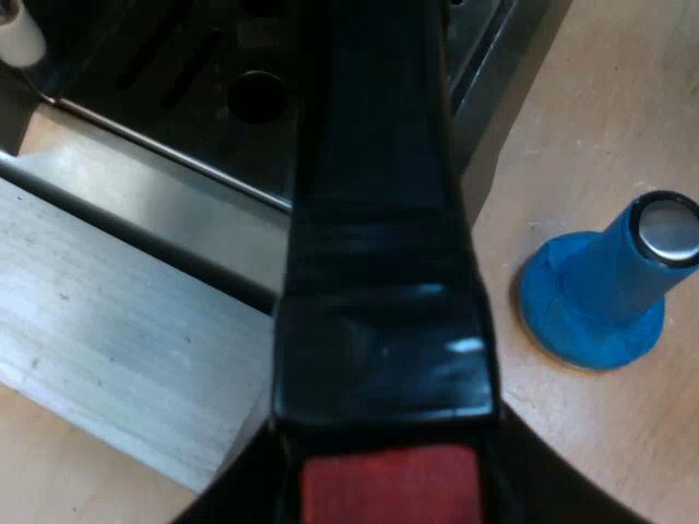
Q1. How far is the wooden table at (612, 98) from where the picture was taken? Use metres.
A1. Maybe 0.284 metres.

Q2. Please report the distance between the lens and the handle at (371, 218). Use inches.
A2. Maybe 3.5 inches.

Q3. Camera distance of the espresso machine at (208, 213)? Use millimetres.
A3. The depth is 200 millimetres.

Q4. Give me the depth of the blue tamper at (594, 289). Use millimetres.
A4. 216 millimetres from the camera.

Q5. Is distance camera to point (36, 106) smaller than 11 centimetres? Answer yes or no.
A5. No

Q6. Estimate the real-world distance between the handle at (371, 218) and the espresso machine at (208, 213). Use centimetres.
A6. I get 12.0 centimetres.

